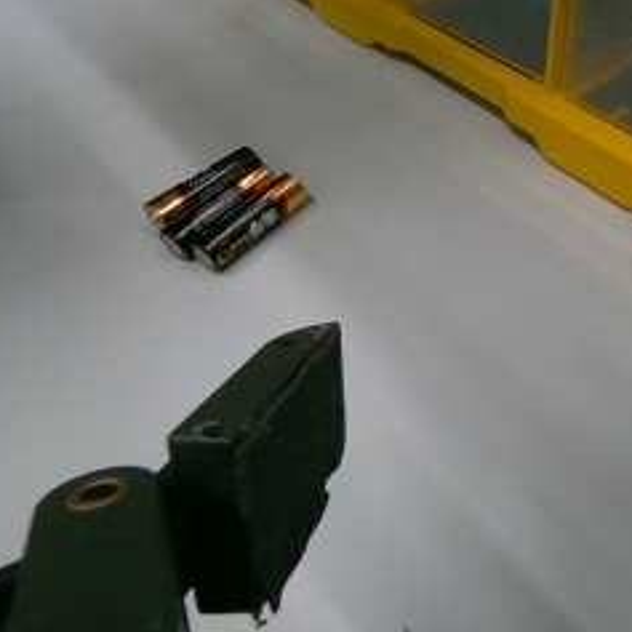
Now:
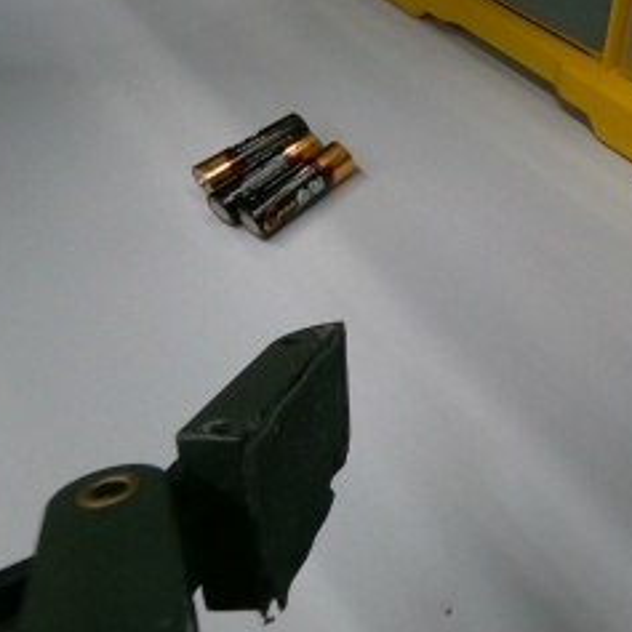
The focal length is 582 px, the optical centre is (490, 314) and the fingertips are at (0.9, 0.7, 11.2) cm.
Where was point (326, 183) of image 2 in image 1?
[278, 214]
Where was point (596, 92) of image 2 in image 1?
[541, 114]
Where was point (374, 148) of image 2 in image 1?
[325, 176]
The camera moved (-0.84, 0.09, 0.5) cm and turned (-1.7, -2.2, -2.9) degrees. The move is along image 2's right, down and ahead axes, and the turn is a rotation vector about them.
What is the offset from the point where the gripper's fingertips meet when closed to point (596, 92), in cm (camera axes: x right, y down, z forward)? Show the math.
Same point in image 1: (541, 114)
Lens distortion: small
Corrected for the turn = (541, 114) rotated by (1.7, 2.2, 2.9) degrees = (575, 97)
Parallax in x = 575 - 596 = -21 px
Pixels from centre = 575 - 490 = 85 px
Depth = (focal length * move right - pixels from centre * move ahead) / parallax = (582 * (-0.84) - 85 * 0.5) / (-21) = (-488.88 - 42.5) / (-21) = -531.38 / (-21) = 25.3 cm
Right of the camera = (x - centre x) * depth / focal length = (596 - 490) * 25.3 / 582 = 4.6 cm
Down from the camera = (y - centre y) * depth / focal length = (92 - 314) * 25.3 / 582 = -9.7 cm
From the fingertips = (right, down, depth) - fingertips = (4.6, -9.7, 25.3) - (0.9, 0.7, 11.2) = (3.7, -10.4, 14.1) cm
Between the fingers? no
